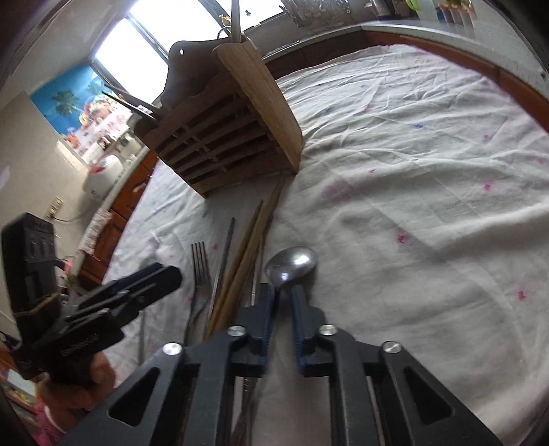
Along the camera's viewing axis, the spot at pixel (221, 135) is 6 inches out.
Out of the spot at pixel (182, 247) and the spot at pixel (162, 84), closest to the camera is the spot at pixel (182, 247).
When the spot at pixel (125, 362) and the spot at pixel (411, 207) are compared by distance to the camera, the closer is the spot at pixel (411, 207).
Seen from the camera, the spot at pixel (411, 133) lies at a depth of 5 inches.
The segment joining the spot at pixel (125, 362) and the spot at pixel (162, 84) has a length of 86 inches.
